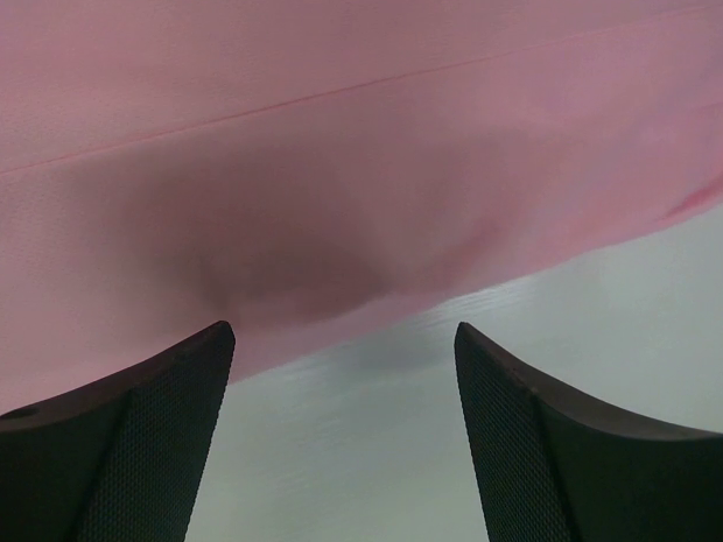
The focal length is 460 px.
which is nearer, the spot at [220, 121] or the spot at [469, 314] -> the spot at [220, 121]
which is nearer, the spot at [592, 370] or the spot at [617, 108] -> the spot at [617, 108]
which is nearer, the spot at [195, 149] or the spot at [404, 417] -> the spot at [195, 149]
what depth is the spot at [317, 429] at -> 20.0 centimetres
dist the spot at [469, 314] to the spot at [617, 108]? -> 10.1 centimetres
